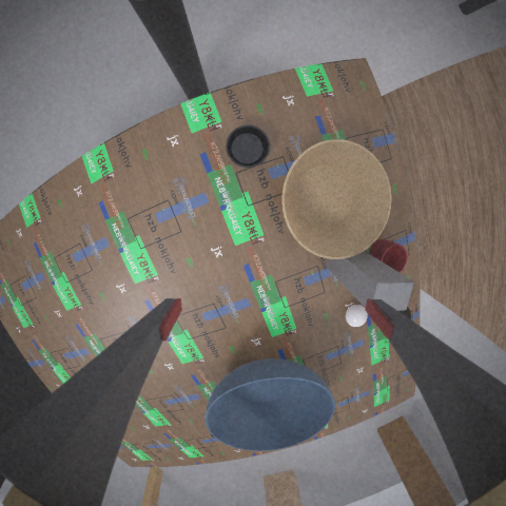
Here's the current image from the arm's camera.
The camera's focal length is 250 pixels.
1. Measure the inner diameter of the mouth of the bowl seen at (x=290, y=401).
21.9 cm
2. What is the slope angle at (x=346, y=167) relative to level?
62°
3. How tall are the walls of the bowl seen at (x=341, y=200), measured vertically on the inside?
6.3 cm
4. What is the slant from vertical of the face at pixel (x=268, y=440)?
10°
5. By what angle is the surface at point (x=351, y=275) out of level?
90°
